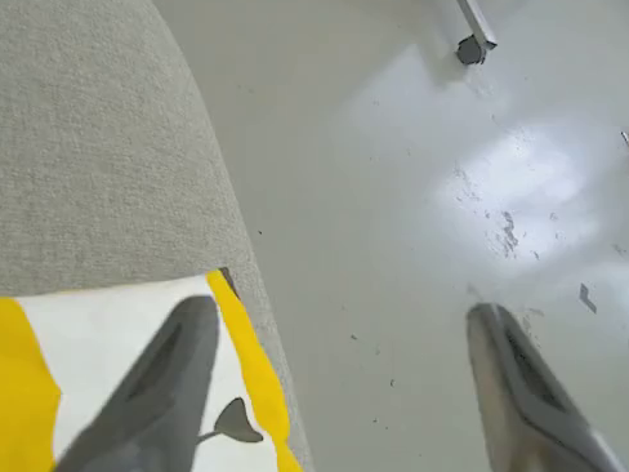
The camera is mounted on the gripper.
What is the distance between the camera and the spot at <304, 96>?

About 98.4 cm from the camera.

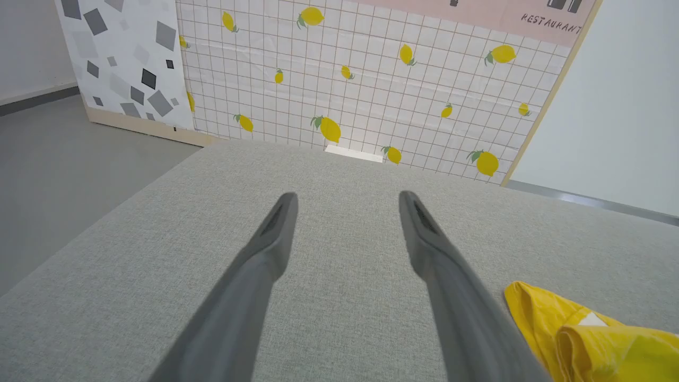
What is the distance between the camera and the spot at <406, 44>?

About 79.3 cm from the camera.

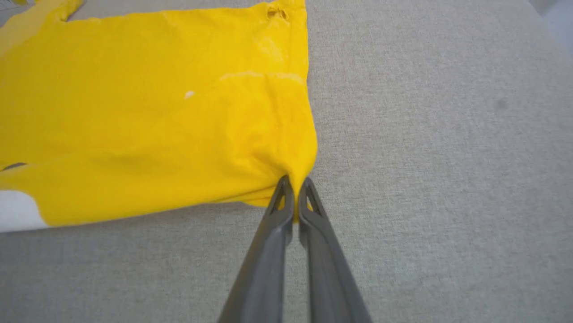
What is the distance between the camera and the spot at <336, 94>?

About 19.5 cm from the camera.

